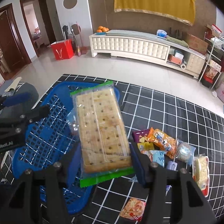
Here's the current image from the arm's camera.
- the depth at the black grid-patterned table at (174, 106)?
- Somewhere near 349 mm.
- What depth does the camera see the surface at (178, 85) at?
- Close to 1093 mm.
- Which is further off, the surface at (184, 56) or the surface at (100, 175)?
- The surface at (184, 56) sits farther back.
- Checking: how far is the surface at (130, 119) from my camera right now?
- Somewhere near 325 mm.
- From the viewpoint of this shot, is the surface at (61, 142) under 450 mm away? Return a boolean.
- True
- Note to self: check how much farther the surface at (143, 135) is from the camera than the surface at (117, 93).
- That's about 68 mm.
